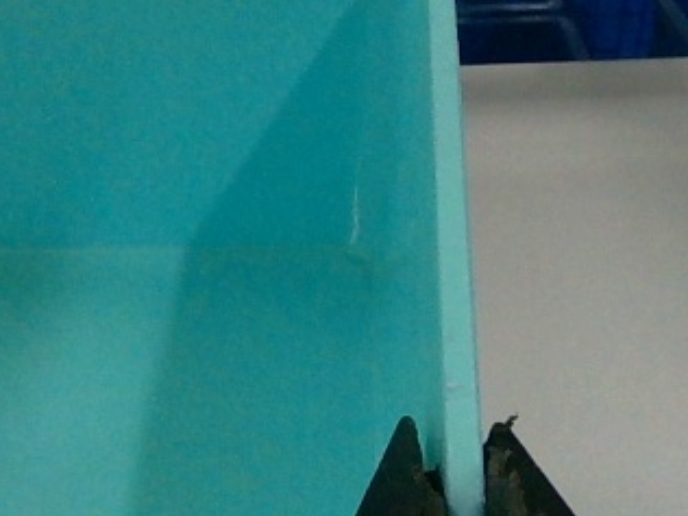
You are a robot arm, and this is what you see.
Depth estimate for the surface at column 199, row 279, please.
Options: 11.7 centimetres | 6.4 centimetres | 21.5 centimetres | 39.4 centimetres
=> 21.5 centimetres
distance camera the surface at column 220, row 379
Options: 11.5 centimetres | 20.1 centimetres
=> 20.1 centimetres
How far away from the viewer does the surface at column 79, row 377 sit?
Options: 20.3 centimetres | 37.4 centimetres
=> 20.3 centimetres
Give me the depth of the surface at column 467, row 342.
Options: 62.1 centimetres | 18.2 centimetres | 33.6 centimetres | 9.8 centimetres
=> 9.8 centimetres
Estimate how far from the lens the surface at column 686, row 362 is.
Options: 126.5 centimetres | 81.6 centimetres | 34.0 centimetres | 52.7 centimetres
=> 34.0 centimetres
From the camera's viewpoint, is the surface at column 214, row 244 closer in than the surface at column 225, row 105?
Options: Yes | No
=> No
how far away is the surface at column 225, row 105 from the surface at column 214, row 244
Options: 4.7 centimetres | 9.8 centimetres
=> 4.7 centimetres
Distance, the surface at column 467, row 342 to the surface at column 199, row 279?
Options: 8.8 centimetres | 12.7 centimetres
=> 12.7 centimetres
